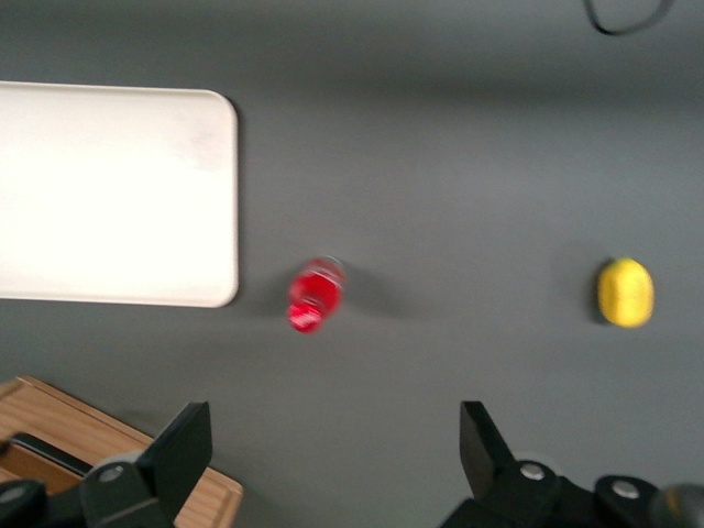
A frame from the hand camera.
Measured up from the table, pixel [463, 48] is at 0.000 meters.
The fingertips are 0.399 meters off the table.
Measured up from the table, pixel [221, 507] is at 0.054 meters.
